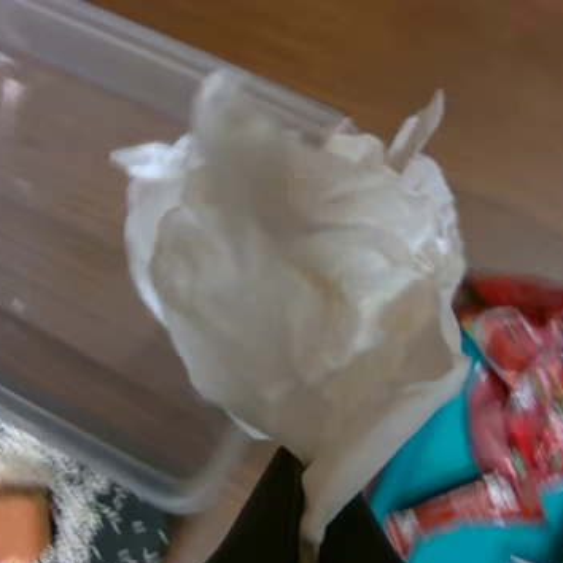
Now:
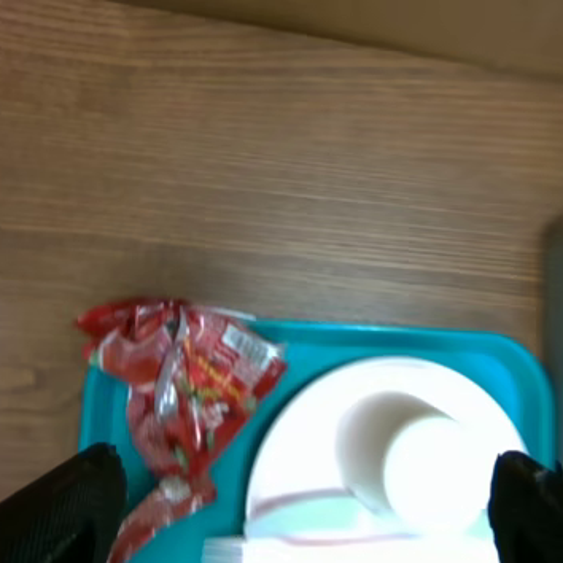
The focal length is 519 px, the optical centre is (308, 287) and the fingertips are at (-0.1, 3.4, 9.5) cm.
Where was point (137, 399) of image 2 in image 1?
[491, 382]
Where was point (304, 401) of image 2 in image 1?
out of view
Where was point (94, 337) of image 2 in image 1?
[477, 303]
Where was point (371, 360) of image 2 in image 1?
out of view
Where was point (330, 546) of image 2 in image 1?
out of view
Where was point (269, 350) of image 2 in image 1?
out of view
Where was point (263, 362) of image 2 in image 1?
out of view
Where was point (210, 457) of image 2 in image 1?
[547, 474]
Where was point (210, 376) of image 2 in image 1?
out of view
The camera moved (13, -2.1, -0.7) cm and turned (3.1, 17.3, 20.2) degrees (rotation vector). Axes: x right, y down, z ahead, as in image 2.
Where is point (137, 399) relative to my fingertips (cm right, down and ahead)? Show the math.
In image 1: (491, 382)
Lens distortion: small
Without the rotation = (491, 382) rotated by (-3.1, -17.3, -20.2) degrees = (356, 365)
Parallax in x = 356 − 137 = 219 px
Pixels from centre = 356 − 308 = 48 px
Depth = (focal length × move right − pixels from centre × move ahead) ÷ parallax = (519 × 13 − 48 × (-0.7)) ÷ 219 = (6747 − (-33.6)) ÷ 219 = 6780.6 ÷ 219 = 31.0 cm
Right of the camera = (x − centre x) × depth ÷ focal length = (137 − 308) × 31.0 ÷ 519 = -10.2 cm
Down from the camera = (y − centre y) × depth ÷ focal length = (399 − 287) × 31.0 ÷ 519 = 6.7 cm
Offset = (right, down, depth) − fingertips = (-10.2, 6.7, 31.0) − (-0.1, 3.4, 9.5) = (-10.1, 3.3, 21.5) cm
Between the fingers? no
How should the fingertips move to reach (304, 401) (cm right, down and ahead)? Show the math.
In image 1: out of view, so can't triangulate
Estimated depth ≈ 32.5 cm
Right of the camera = (x − centre x) × depth ÷ focal length = (304 − 308) × 32.5 ÷ 519 = -0.3 cm
Down from the camera = (y − centre y) × depth ÷ focal length = (401 − 287) × 32.5 ÷ 519 = 7.1 cm
Offset = (right, down, depth) − fingertips = (-0.3, 7.1, 32.5) − (-0.1, 3.4, 9.5) = (-0.2, 3.7, 23.0) cm
Between the fingers? no
